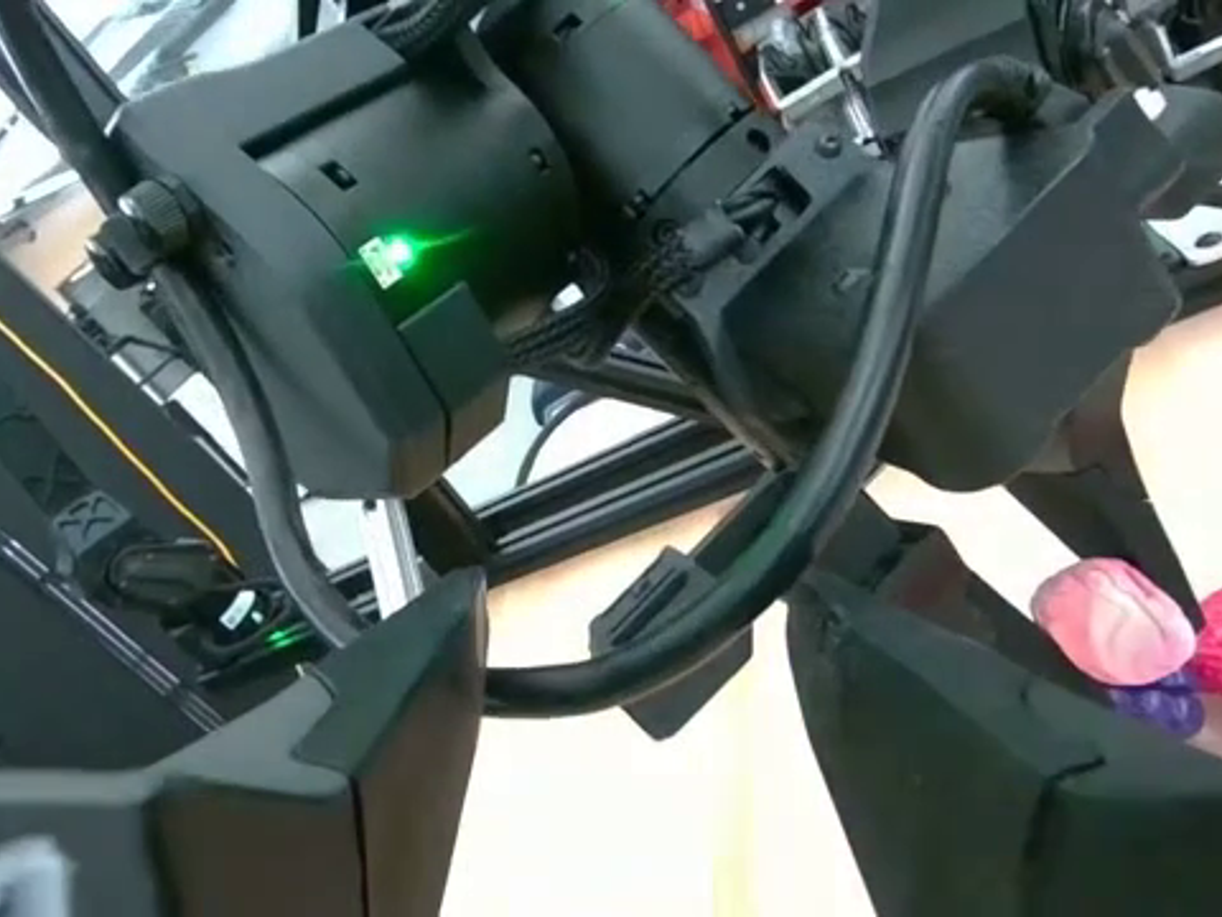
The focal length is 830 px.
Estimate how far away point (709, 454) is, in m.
0.45
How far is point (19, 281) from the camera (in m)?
2.09
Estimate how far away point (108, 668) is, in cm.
206.9
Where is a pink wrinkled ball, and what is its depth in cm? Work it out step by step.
Position in the image: (1113, 622)
Opposite edges: (1073, 664), (1152, 584)
Size in pixels = sqrt((1152 - 1073)^2 + (664 - 584)^2) = 112 px
True size ≈ 2.4 cm
Depth = focal length * true size / size in pixels = 830 * 2.4 / 112 = 17.8 cm
